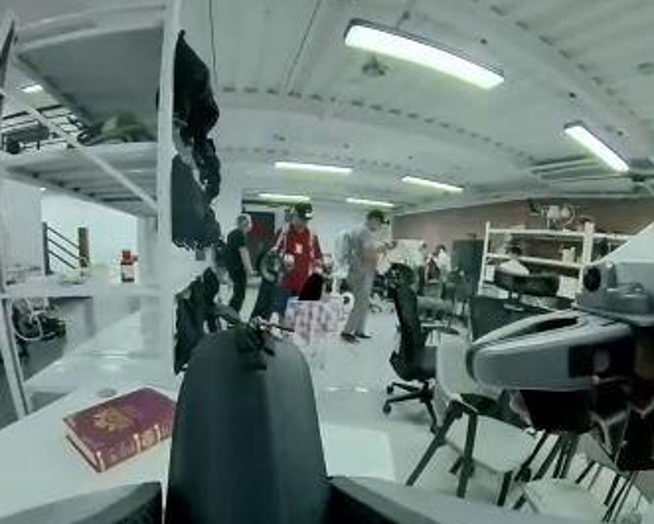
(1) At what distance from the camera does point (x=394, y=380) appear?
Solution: 278 centimeters
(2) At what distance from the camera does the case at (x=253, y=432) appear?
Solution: 9 centimeters
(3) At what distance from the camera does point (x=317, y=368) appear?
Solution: 286 centimeters
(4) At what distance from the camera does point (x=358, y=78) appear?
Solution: 304 centimeters
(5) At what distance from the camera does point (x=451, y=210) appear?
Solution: 625 centimeters
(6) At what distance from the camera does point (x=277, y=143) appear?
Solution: 495 centimeters
